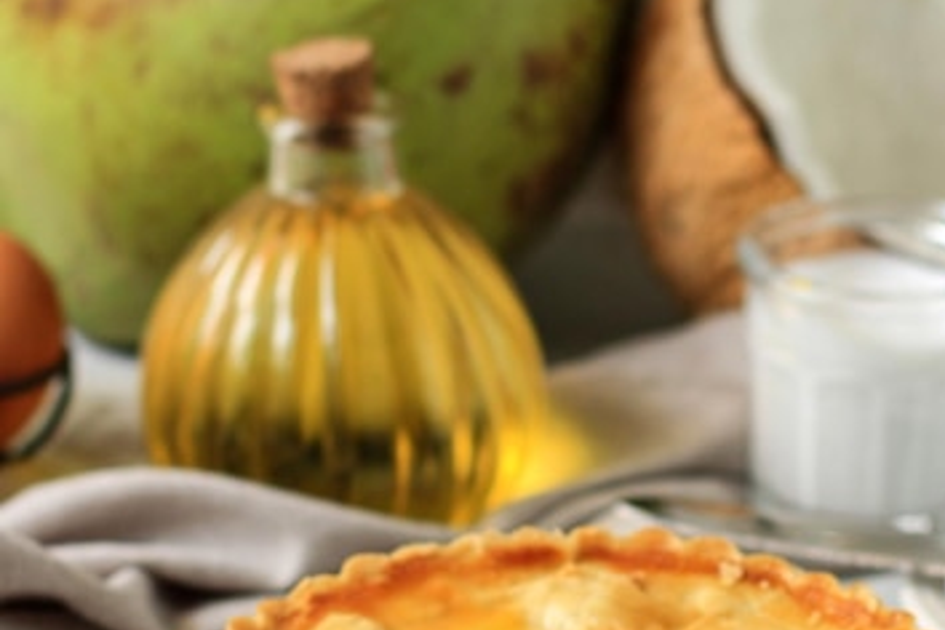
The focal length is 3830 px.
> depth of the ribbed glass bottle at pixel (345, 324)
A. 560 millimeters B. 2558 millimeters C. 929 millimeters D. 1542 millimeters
C
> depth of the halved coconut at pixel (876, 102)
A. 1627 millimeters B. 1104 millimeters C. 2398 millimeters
B
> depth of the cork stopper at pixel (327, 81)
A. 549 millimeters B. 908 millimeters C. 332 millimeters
B
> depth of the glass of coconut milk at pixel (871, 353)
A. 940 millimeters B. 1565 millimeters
A
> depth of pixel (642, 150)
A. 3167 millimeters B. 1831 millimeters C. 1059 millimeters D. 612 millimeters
C
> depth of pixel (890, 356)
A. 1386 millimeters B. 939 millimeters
B
